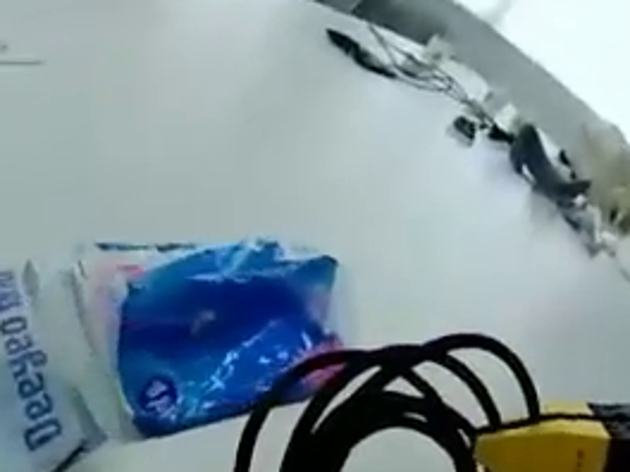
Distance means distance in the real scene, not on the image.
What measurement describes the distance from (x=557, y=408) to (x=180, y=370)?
16.5 cm

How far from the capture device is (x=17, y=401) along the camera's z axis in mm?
162

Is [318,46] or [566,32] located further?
[566,32]

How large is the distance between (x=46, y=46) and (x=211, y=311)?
35.7 cm

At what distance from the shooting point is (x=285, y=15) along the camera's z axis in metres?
0.92

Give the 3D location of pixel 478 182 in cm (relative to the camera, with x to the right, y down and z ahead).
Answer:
(23.3, -8.2, 69.8)

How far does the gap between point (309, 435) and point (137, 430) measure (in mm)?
94

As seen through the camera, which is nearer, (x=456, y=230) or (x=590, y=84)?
(x=456, y=230)

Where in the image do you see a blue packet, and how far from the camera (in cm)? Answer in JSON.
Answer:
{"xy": [211, 327], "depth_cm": 23.7}

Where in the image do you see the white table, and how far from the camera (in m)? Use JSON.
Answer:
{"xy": [20, 101], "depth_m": 0.334}

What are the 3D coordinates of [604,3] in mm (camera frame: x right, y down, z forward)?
(1276, -1096, 1814)

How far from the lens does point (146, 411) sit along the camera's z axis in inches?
7.82

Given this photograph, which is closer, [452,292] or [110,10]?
[452,292]

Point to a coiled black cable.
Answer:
[390,458]

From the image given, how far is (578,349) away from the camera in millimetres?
486

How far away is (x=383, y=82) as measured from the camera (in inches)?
33.82

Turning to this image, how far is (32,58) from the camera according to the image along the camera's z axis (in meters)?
0.39

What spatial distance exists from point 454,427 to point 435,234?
34.4 centimetres

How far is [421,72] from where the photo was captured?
3.591ft

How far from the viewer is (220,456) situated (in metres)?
0.21
